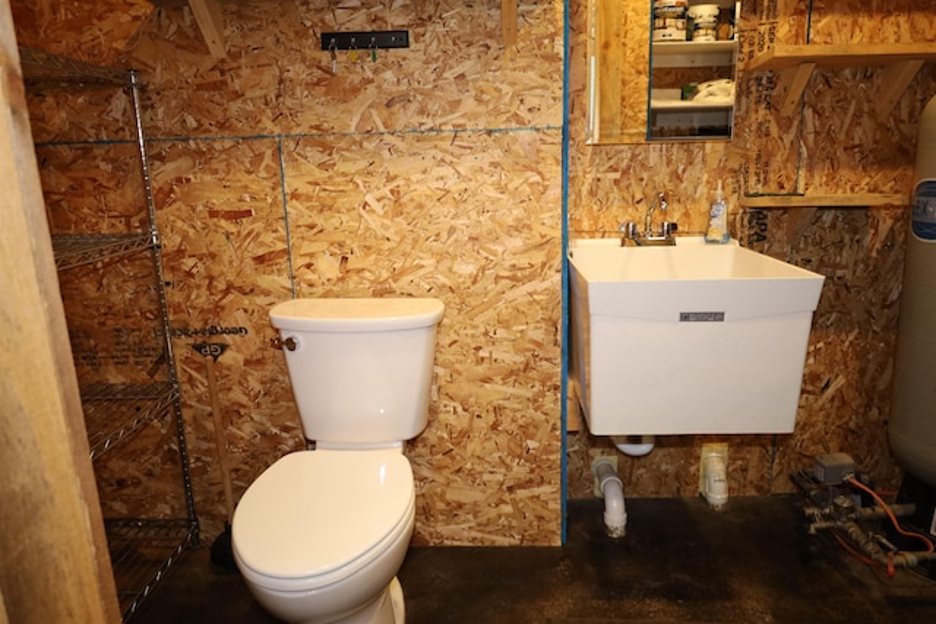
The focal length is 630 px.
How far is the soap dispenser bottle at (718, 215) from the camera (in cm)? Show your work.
Opposite edges: (718, 180), (718, 243)
True size: about 20.5 cm
Apparent size = 243 - 180 = 63 px
Depth = focal length * true size / apparent size = 630 * 20.5 / 63 = 205.0 cm
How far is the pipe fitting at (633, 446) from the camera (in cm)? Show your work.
Opposite edges: (611, 441), (655, 440)
True size: about 15.0 cm
Apparent size = sqrt((655 - 611)^2 + (441 - 440)^2) = 44 px
Depth = focal length * true size / apparent size = 630 * 15.0 / 44 = 214.8 cm
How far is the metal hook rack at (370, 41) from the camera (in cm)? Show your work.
Opposite edges: (319, 41), (409, 39)
True size: about 25.3 cm
Apparent size = sqrt((409 - 319)^2 + (41 - 39)^2) = 90 px
Depth = focal length * true size / apparent size = 630 * 25.3 / 90 = 177.1 cm
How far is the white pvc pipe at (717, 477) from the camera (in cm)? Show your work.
Opposite edges: (715, 453), (715, 509)
True size: about 20.0 cm
Apparent size = 509 - 453 = 56 px
Depth = focal length * true size / apparent size = 630 * 20.0 / 56 = 225.0 cm
